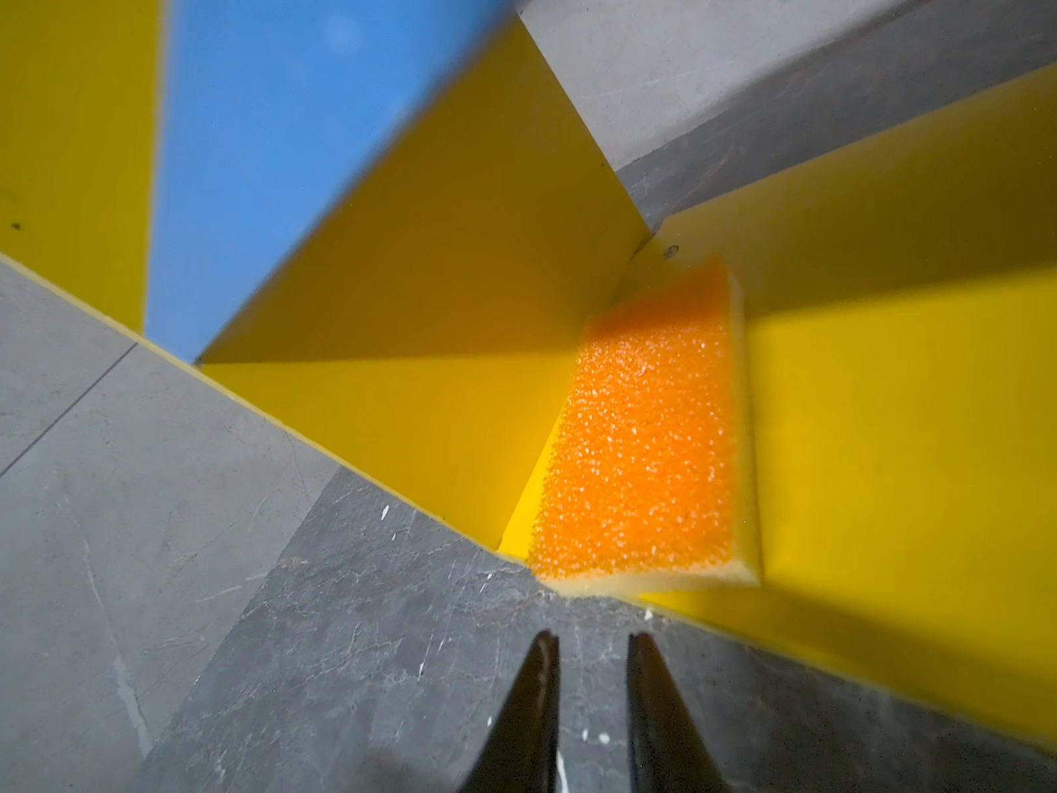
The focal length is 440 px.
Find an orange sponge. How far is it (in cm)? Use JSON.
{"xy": [644, 519], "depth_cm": 12.9}
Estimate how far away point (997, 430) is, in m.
0.105
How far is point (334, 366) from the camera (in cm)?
14.9
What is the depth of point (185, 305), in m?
0.119
